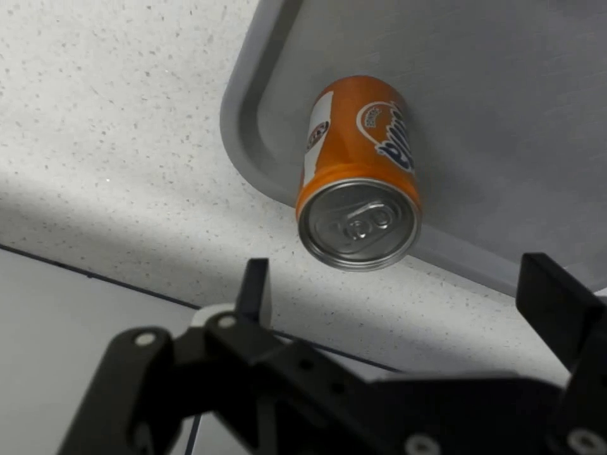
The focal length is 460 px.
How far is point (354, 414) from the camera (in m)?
0.075
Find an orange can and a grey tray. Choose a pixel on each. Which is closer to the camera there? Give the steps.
Orange can: at (358, 206), depth: about 19.7 cm
Grey tray: at (554, 89), depth: about 26.2 cm
Depths: 19.7 < 26.2
Closer to the camera: orange can
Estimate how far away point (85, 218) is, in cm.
35.5
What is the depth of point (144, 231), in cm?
35.9
